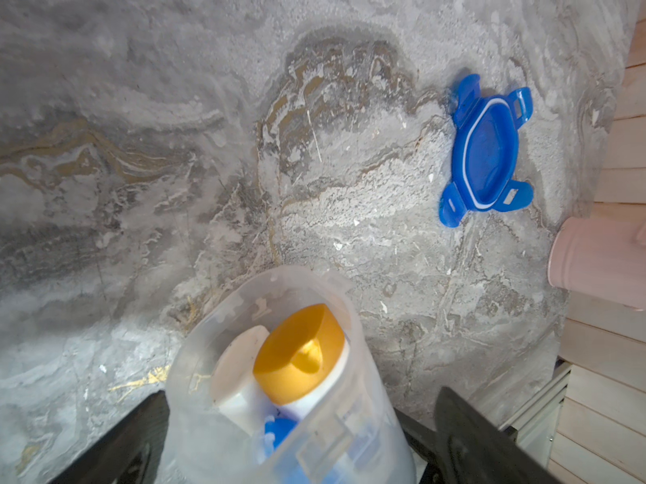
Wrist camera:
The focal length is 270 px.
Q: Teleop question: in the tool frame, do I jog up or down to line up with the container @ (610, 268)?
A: down
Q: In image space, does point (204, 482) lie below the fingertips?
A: yep
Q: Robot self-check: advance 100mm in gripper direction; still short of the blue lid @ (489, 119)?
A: yep
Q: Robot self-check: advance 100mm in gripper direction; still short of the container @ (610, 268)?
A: yep
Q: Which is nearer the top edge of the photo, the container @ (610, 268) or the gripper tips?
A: the container @ (610, 268)
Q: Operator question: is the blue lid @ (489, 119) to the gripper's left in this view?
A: nope
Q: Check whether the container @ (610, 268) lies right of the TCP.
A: yep
